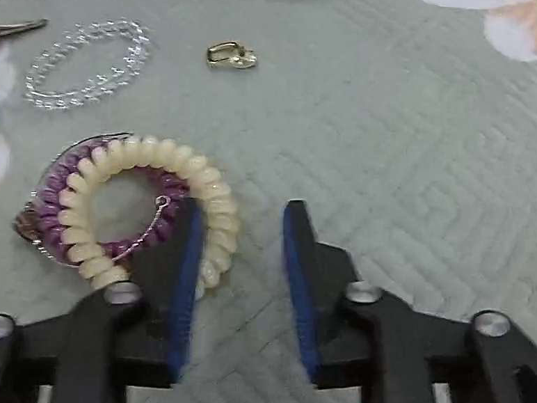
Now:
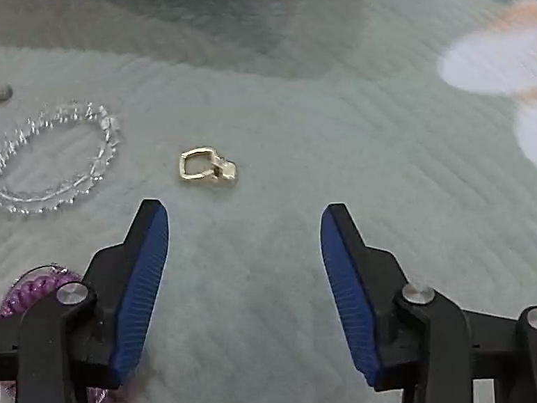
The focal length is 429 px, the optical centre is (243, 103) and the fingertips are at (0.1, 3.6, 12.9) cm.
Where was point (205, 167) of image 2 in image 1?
[230, 56]
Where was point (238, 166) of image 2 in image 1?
[257, 54]
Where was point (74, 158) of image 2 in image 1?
[111, 62]
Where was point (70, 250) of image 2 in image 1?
[112, 125]
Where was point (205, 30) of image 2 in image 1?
out of view
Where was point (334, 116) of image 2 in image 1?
[334, 23]
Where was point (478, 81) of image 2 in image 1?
[451, 1]
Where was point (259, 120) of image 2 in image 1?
[271, 27]
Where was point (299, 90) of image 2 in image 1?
[302, 8]
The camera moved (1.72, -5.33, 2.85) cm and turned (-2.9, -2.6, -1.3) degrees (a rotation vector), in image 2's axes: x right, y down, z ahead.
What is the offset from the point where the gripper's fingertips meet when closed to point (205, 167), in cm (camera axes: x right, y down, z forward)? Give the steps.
Same point in image 1: (230, 56)
Lens distortion: small
Without the rotation = (230, 56) rotated by (2.9, 2.6, 1.3) degrees = (251, 34)
Parallax in y = 34 - 167 = -133 px
Pixels from centre = 34 - 103 = -69 px
Depth = (focal length × move down - pixels from centre × move ahead) / parallax = (429 × (-5.33) - (-69) × 2.85) / (-133) = (-2286.57 - (-196.65)) / (-133) = -2089.92 / (-133) = 15.7 cm
Right of the camera = (x - centre x) × depth / focal length = (205 - 243) × 15.7 / 429 = -1.4 cm
Down from the camera = (y - centre y) × depth / focal length = (167 - 103) × 15.7 / 429 = 2.3 cm
From the fingertips = (right, down, depth) - fingertips = (-1.4, 2.3, 15.7) - (0.1, 3.6, 12.9) = (-1.5, -1.3, 2.8) cm
Between the fingers? no
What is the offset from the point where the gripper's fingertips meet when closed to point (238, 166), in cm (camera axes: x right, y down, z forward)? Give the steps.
Same point in image 1: (257, 54)
Lens distortion: small
Without the rotation = (257, 54) rotated by (2.9, 2.6, 1.3) degrees = (278, 32)
Parallax in y = 32 - 166 = -134 px
Pixels from centre = 32 - 103 = -71 px
Depth = (focal length × move down - pixels from centre × move ahead) / parallax = (429 × (-5.33) - (-71) × 2.85) / (-134) = (-2286.57 - (-202.35)) / (-134) = -2084.22 / (-134) = 15.6 cm
Right of the camera = (x - centre x) × depth / focal length = (238 - 243) × 15.6 / 429 = -0.2 cm
Down from the camera = (y - centre y) × depth / focal length = (166 - 103) × 15.6 / 429 = 2.3 cm
From the fingertips = (right, down, depth) - fingertips = (-0.2, 2.3, 15.6) - (0.1, 3.6, 12.9) = (-0.3, -1.3, 2.7) cm
Between the fingers? no
